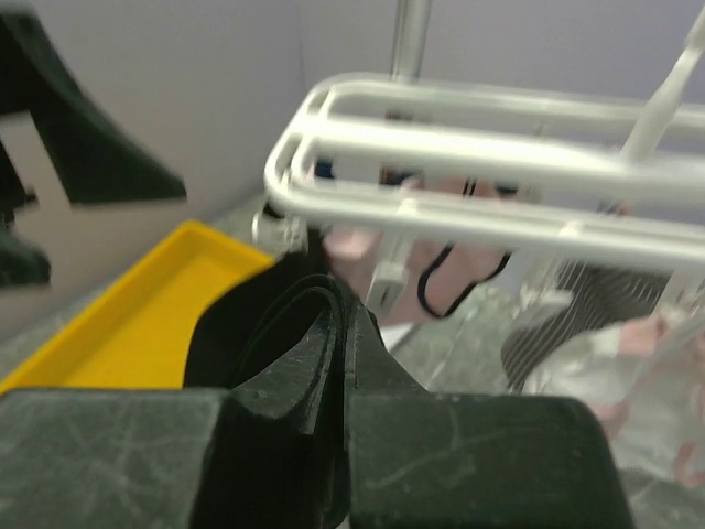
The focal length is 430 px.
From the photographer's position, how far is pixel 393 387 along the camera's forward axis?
0.080m

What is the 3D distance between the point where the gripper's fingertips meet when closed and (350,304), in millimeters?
17

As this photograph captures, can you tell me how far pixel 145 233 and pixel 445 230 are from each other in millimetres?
678

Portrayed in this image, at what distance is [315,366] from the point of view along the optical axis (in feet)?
0.303

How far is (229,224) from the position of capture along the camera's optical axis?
2.573ft

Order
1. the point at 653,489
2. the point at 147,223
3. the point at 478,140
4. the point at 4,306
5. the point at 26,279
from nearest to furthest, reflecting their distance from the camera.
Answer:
the point at 26,279
the point at 478,140
the point at 653,489
the point at 4,306
the point at 147,223

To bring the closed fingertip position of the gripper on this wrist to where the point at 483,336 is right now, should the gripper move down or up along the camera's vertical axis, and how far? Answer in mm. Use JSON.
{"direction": "down", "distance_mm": 93}

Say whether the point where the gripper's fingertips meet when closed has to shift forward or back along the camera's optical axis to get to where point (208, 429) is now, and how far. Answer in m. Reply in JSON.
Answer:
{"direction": "back", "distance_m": 0.115}

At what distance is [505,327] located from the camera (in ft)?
2.161

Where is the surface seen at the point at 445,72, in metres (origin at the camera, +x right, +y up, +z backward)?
(0.113, 0.252, -0.571)

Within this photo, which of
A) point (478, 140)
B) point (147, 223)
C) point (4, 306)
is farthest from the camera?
point (147, 223)

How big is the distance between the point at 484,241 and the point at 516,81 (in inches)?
16.35

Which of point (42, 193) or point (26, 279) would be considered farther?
point (42, 193)

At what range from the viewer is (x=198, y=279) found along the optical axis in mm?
694

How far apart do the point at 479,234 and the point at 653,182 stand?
0.323 ft

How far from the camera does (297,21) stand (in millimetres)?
715

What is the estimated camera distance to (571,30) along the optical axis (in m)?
0.440

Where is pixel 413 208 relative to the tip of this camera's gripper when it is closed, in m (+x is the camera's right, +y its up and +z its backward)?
(0.027, 0.040, -0.028)

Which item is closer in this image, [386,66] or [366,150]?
[366,150]

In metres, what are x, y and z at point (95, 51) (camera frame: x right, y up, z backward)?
(-0.325, 0.258, -0.524)

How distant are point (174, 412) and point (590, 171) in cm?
21.8

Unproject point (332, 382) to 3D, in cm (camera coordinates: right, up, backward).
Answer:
(-0.6, -2.5, -9.1)

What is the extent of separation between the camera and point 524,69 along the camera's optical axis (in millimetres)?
497

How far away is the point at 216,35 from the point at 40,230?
1.219 ft

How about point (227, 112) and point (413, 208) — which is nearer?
point (413, 208)

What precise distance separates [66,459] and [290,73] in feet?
2.691

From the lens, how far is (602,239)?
17.4 cm
